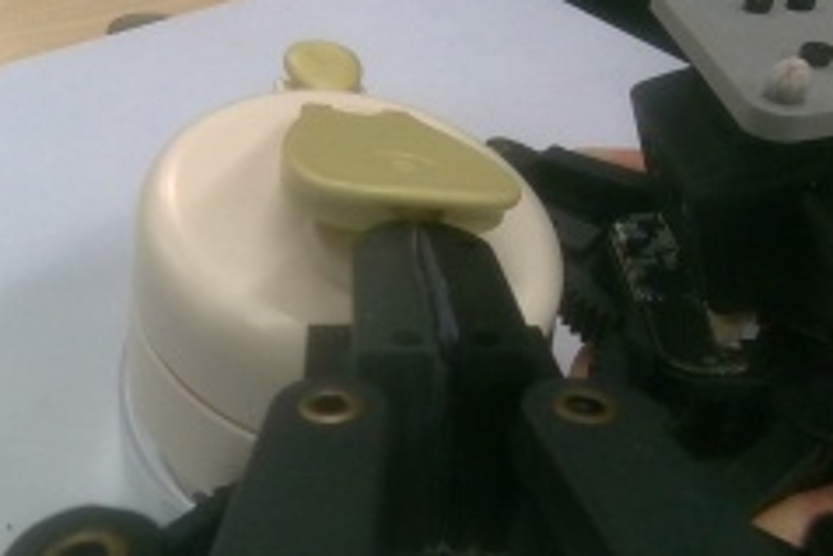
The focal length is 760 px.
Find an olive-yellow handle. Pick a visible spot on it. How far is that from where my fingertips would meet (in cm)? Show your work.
Where the fingertips would meet: pixel (404, 288), depth ≈ 11.4 cm
Olive-yellow handle: pixel (393, 159), depth ≈ 11.1 cm
Ahead = object depth - fingertip depth = 11.1 - 11.4 = -0.3 cm
Right of the fingertips ≈ -0.2 cm
Down from the fingertips ≈ -1.9 cm
Distance = √(ahead² + right² + down²) = √((-0.3)² + (-0.2)² + (-1.9)²) = 1.9 cm
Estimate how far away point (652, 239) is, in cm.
15.8
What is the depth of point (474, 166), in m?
0.113
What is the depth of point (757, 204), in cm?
11.3
